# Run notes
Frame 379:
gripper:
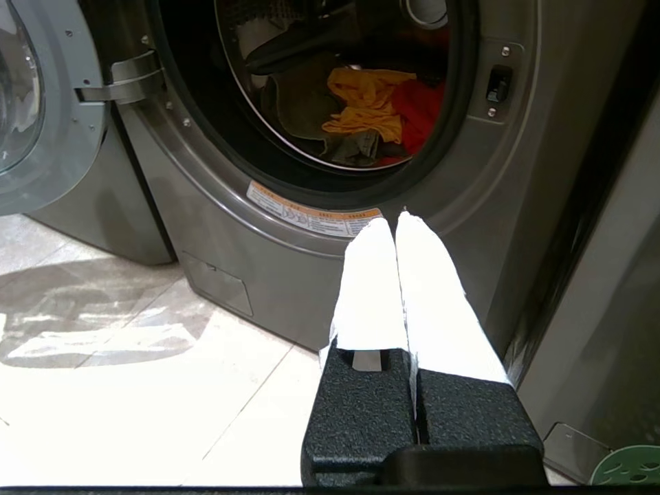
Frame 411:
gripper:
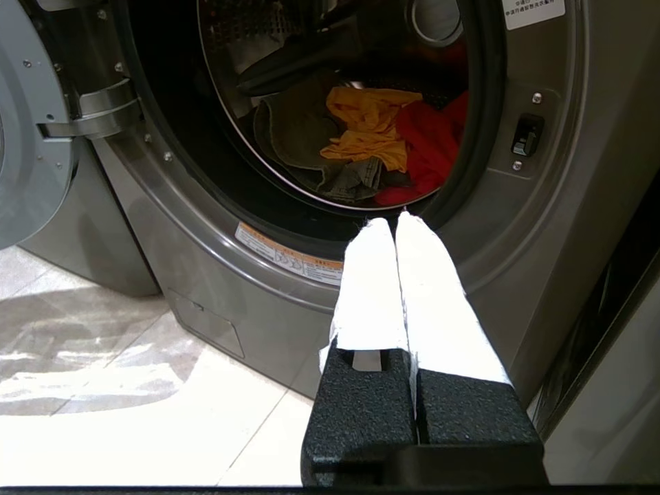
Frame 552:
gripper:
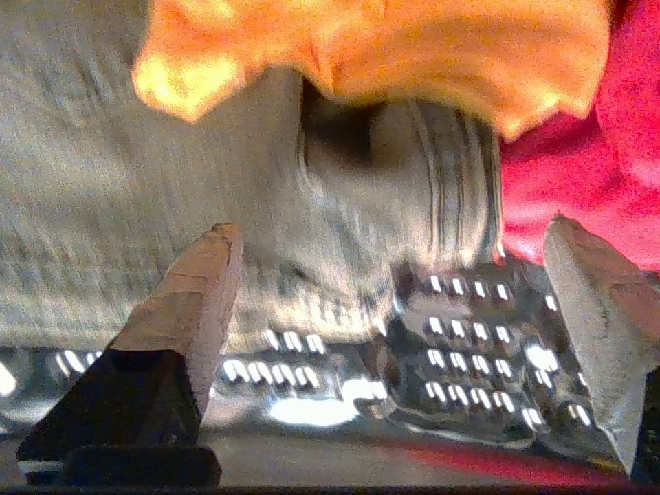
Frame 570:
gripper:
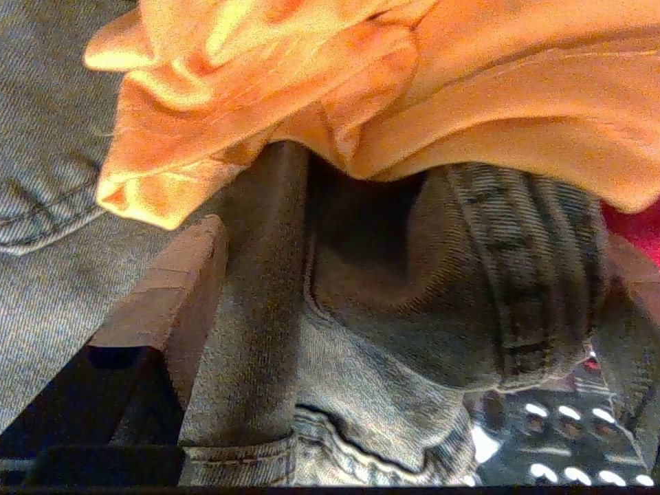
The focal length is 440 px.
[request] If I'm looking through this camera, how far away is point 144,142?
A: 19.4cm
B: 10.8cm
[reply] B: 10.8cm
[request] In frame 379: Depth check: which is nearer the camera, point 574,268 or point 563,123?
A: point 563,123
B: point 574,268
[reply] A: point 563,123
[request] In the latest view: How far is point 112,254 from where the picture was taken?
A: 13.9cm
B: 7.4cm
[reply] A: 13.9cm
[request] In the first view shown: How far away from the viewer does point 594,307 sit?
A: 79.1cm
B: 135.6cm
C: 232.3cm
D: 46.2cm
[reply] D: 46.2cm
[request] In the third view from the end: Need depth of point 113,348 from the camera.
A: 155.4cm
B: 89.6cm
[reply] B: 89.6cm
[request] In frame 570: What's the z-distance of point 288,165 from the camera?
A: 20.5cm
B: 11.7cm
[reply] B: 11.7cm
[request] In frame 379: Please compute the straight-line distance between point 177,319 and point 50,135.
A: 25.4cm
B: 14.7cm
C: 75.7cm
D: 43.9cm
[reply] D: 43.9cm
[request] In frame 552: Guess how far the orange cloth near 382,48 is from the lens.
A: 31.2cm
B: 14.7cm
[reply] B: 14.7cm
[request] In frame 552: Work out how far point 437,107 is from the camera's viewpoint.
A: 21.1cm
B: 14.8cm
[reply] B: 14.8cm
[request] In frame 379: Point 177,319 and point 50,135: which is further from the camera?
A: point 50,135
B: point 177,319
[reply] B: point 177,319
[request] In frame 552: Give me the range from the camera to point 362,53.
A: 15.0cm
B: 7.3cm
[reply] A: 15.0cm
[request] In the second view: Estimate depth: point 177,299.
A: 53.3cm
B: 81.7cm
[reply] B: 81.7cm
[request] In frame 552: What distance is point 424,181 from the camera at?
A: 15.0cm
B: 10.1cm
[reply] A: 15.0cm
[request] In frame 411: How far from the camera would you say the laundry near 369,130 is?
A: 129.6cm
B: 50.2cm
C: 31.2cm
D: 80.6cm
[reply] D: 80.6cm
